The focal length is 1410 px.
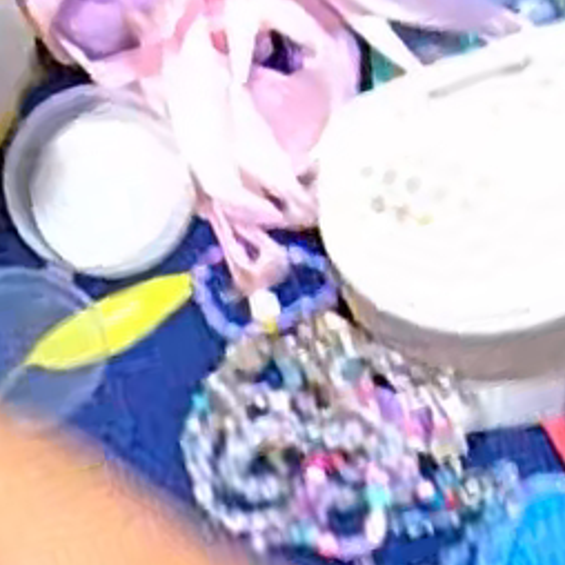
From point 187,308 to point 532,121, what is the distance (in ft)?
0.567

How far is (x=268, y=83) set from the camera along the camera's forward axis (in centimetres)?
65.4

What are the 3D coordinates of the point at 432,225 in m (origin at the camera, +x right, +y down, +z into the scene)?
(0.061, -0.023, 0.567)

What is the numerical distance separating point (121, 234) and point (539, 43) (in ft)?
0.668

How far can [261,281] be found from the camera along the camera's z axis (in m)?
0.608

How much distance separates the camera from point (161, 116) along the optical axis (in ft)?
2.114

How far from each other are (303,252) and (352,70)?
10.1 cm

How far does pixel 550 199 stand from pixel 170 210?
0.183 metres

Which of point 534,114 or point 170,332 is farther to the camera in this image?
point 170,332

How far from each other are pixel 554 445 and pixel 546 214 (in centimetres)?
9.8

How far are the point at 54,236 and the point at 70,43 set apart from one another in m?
0.102

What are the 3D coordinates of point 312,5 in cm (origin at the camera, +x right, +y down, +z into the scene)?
(1.4, -12.3, 64.3)

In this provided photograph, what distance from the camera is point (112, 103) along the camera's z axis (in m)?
0.646

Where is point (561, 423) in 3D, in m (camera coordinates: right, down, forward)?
(0.114, 0.058, 0.567)

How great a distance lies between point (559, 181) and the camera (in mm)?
550

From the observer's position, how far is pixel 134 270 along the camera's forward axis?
64.3 cm

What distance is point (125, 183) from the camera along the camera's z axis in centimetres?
64.7

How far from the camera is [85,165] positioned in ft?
2.124

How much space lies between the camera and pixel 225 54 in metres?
0.633
